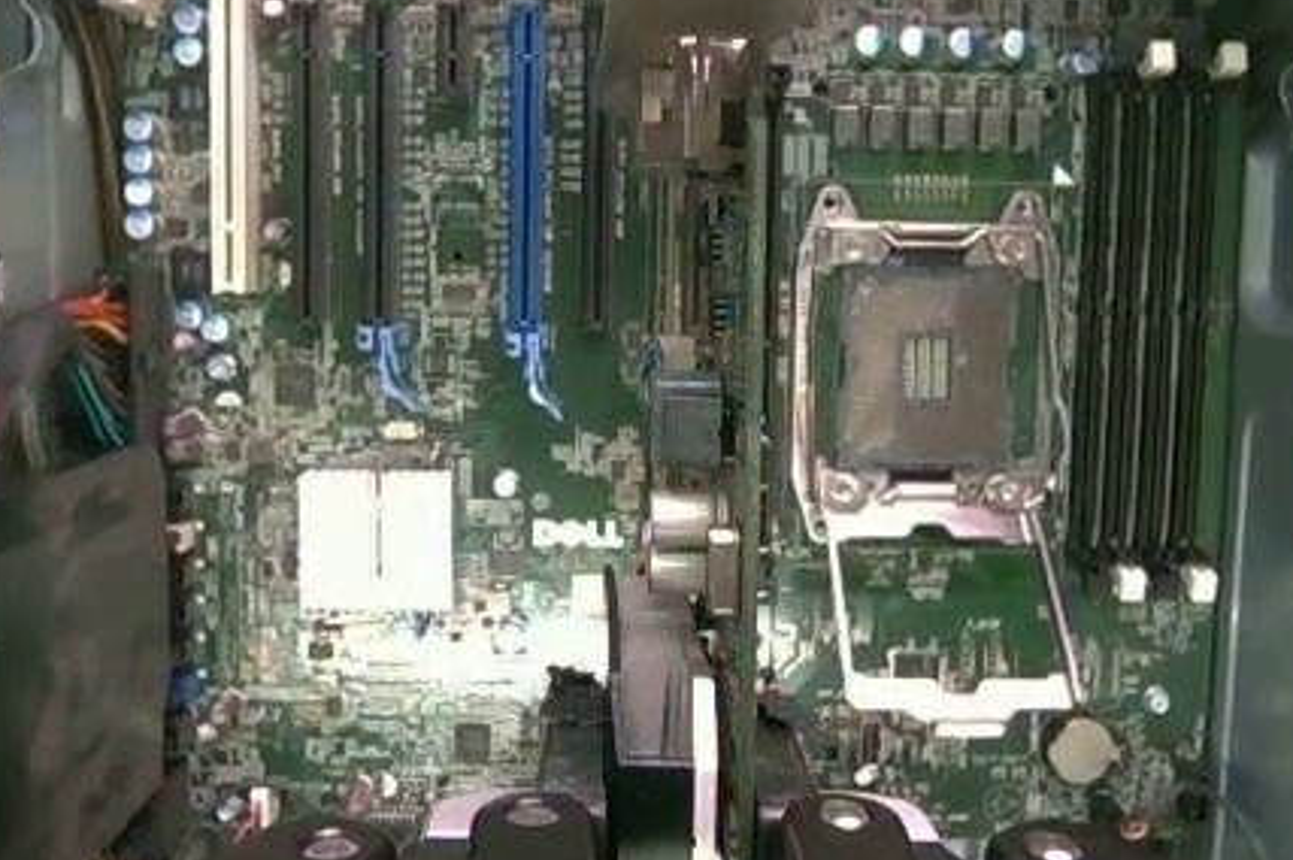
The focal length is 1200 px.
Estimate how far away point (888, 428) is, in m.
0.345
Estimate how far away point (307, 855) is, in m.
0.098
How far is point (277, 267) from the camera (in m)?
0.341
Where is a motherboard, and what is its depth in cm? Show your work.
Location: (425, 249)
Endpoints: (172, 330), (1226, 318)
Apparent span = √((1226 - 172)² + (330 - 318)²) = 1054 px
Actual span ≈ 30.3 cm
Depth = focal length · actual span / apparent span = 1200 · 30.3 / 1054 = 34.5 cm
